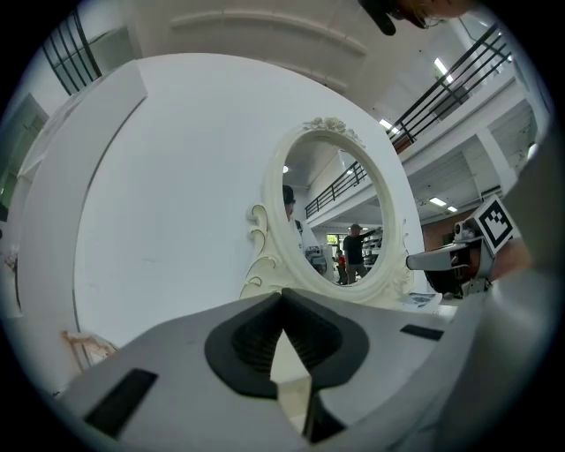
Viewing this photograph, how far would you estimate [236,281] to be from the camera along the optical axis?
29.1 centimetres

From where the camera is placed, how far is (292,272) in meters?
0.302

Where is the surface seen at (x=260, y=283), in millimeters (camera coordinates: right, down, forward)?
(-48, 137, 286)

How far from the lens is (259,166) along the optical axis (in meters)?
0.379

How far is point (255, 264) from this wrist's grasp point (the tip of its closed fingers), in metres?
0.201

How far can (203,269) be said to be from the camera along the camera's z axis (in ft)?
0.943

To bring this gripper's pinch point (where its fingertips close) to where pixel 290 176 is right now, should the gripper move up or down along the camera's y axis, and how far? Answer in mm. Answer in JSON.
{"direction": "up", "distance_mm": 201}

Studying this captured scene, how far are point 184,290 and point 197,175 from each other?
1.041 feet

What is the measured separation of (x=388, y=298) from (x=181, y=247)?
65.9cm

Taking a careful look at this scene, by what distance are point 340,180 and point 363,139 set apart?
342 mm

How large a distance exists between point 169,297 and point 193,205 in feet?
0.819

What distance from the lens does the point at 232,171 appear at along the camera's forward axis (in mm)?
363

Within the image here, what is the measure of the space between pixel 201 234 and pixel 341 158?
1.941 feet

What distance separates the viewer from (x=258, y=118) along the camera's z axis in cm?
43.4

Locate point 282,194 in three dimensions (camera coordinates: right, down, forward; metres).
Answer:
(0.003, -0.077, 0.342)

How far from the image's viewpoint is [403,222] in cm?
44.4

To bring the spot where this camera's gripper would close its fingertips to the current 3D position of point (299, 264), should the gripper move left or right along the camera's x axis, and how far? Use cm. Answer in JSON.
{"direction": "right", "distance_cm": 3.4}

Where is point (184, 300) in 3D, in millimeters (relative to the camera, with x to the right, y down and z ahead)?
(-241, 189, 258)

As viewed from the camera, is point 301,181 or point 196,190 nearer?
point 196,190

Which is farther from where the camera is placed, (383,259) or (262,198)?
(383,259)

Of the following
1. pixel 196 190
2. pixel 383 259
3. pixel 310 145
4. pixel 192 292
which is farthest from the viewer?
pixel 310 145

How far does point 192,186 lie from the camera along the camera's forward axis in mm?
329

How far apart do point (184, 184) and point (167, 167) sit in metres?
0.109

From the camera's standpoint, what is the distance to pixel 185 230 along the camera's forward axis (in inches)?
11.82

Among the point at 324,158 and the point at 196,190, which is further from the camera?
the point at 324,158

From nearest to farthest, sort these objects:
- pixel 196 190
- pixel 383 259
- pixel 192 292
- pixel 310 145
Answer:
pixel 192 292, pixel 196 190, pixel 383 259, pixel 310 145

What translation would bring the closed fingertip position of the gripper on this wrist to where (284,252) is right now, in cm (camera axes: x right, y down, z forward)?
(-0.1, 1.4, 19.7)
